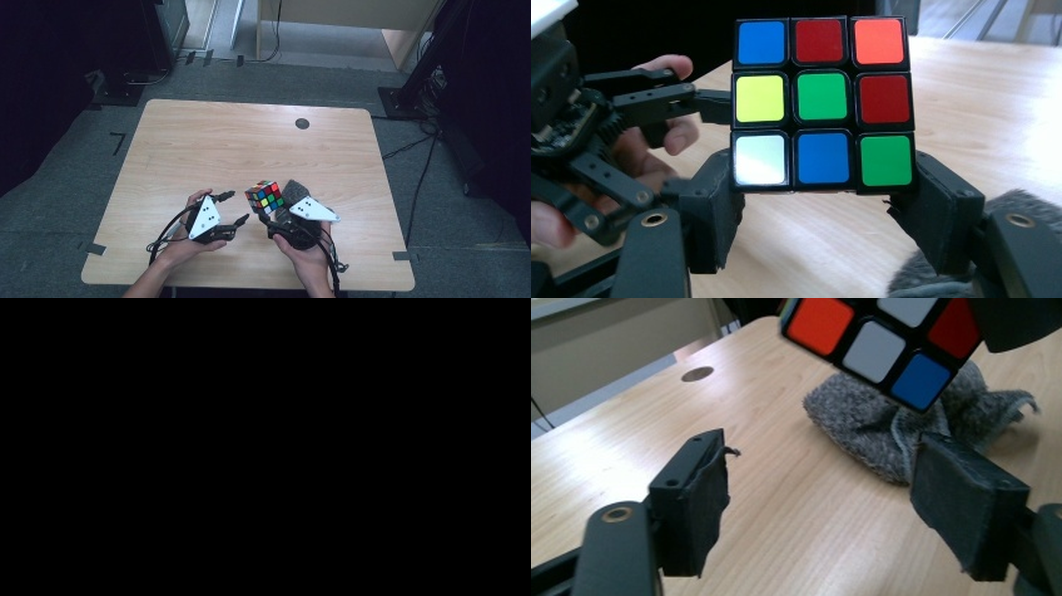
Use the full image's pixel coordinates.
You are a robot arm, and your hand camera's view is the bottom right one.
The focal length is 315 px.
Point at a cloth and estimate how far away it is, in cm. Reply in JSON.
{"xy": [886, 425], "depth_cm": 22.9}
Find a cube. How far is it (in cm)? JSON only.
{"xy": [883, 329], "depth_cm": 13.6}
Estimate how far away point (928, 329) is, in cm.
13.5
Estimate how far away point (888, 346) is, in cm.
13.9
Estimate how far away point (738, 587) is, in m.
0.18
